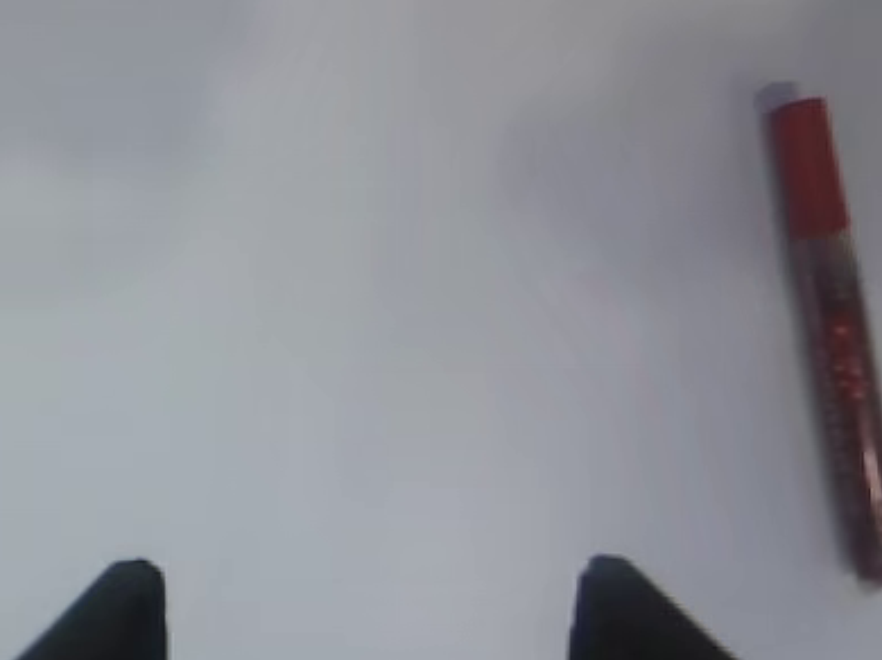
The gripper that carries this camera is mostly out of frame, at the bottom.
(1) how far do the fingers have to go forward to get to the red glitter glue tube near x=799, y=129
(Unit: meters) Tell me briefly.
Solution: Around 0.169 meters forward.
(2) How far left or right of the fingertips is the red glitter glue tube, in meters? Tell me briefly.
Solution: 0.104 meters to the right.
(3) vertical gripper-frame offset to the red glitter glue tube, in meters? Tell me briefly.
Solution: Just 0.024 meters up.
